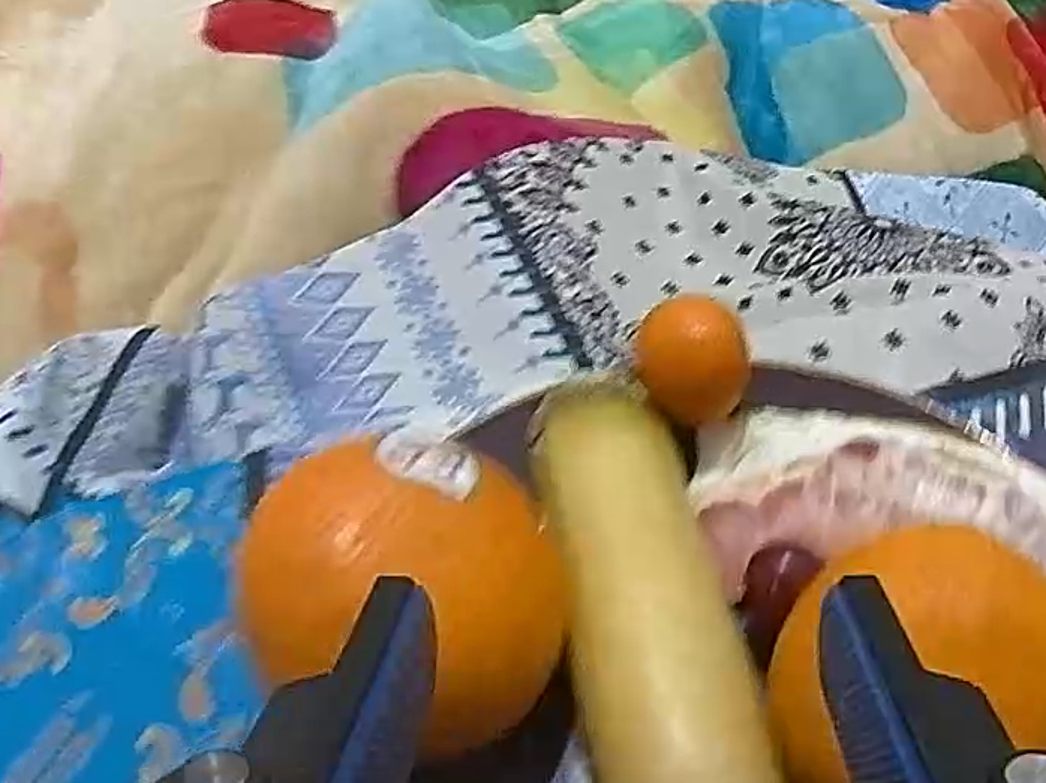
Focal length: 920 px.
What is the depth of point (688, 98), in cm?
48.1
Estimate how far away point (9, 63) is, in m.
0.451
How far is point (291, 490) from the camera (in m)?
0.162
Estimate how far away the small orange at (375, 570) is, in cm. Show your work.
Actual size: about 6.4 cm
Endpoints: (253, 513), (559, 657)
Size in pixels = sqrt((559 - 253)^2 + (657 - 513)^2) = 338 px
Depth = focal length * actual size / size in pixels = 920 * 6.4 / 338 = 17.4 cm
